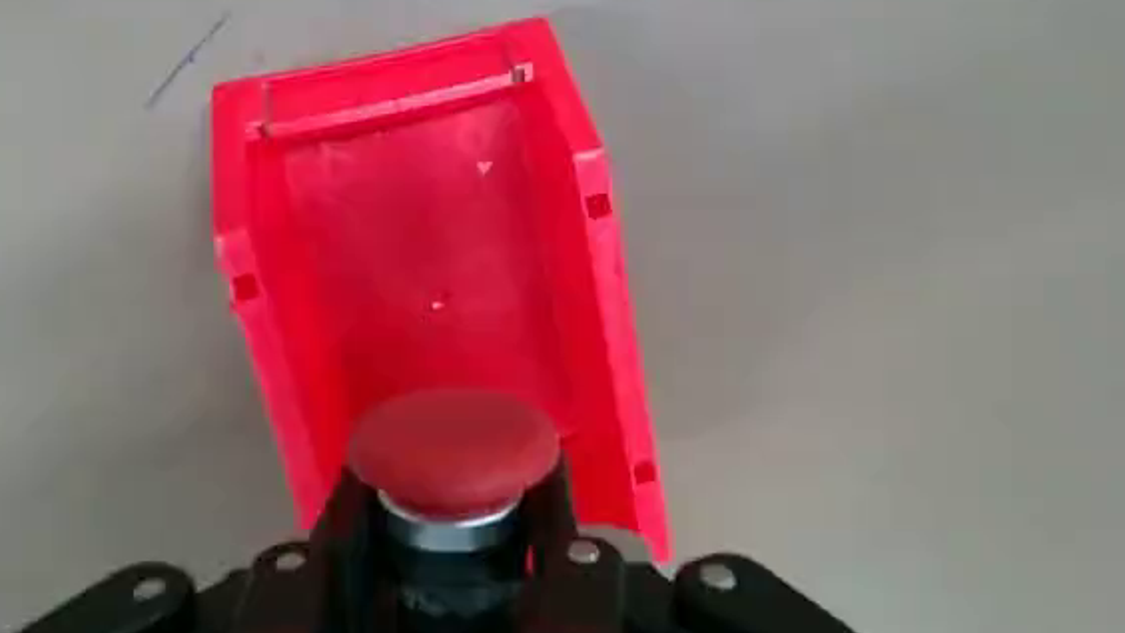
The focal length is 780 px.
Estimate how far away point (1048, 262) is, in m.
0.318
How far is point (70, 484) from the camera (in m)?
0.289
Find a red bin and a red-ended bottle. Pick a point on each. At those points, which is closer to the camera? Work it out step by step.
Red bin: at (431, 250), depth ≈ 27.4 cm
Red-ended bottle: at (455, 456), depth ≈ 13.1 cm
Comparison: 13.1 < 27.4
Answer: red-ended bottle
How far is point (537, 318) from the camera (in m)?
0.283
